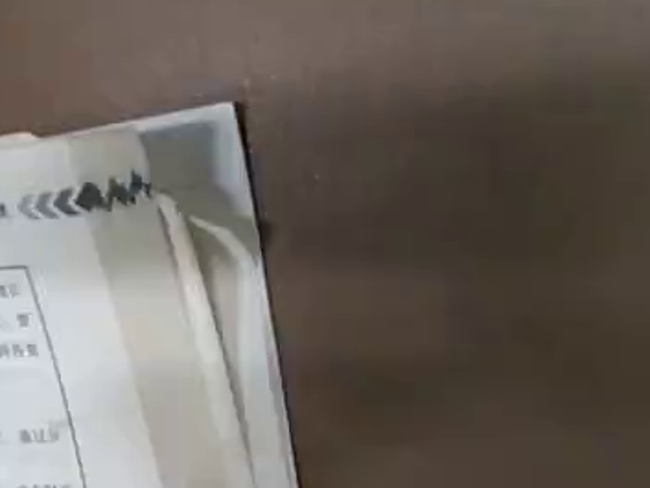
What depth does the camera see the surface at (4, 277) at?
a. 14 cm b. 9 cm
=> a
What's the distance to the surface at (400, 487) from the camera position?
a. 7 cm b. 14 cm
=> b
Is the surface at (615, 46) or the surface at (291, 420) the nearer one?
a. the surface at (615, 46) b. the surface at (291, 420)
=> a
What distance is there between the surface at (291, 420) and the surface at (286, 94)?
a. 6 cm b. 12 cm
=> a
How far away from the viewer does the surface at (52, 159) sit?
a. 13 cm b. 7 cm c. 4 cm
=> a
Estimate the distance between the camera and the surface at (415, 146).
a. 12 cm b. 19 cm
=> a
How far away from the viewer does the surface at (286, 94) sit?
a. 25 cm b. 13 cm c. 47 cm
=> b
